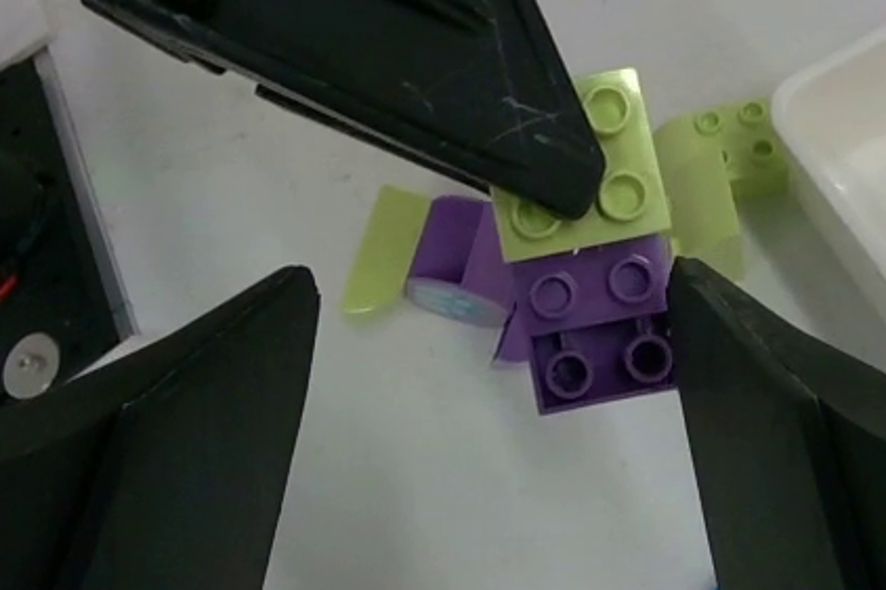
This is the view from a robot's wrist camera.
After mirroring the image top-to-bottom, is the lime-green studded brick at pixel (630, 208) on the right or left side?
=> right
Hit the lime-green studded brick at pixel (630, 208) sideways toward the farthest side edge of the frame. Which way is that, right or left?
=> left
